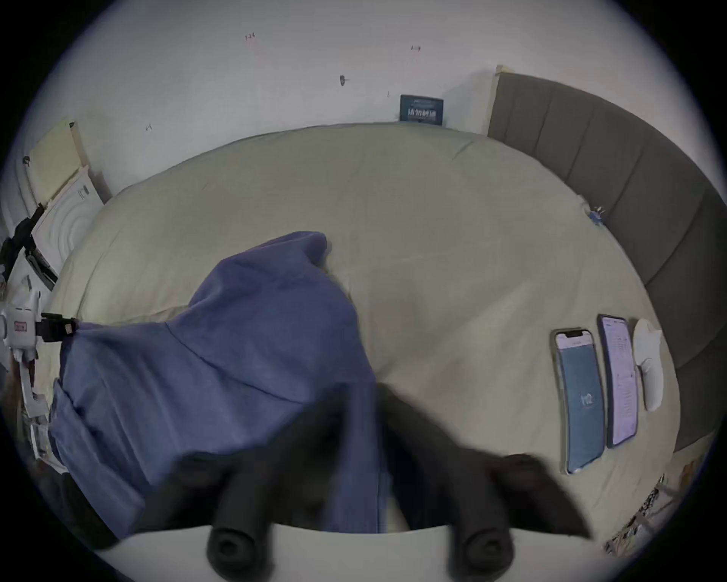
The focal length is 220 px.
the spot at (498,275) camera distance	18.6 cm
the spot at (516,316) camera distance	16.1 cm
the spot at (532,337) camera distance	14.8 cm
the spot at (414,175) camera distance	31.1 cm
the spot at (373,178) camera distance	30.4 cm
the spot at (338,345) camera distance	14.8 cm
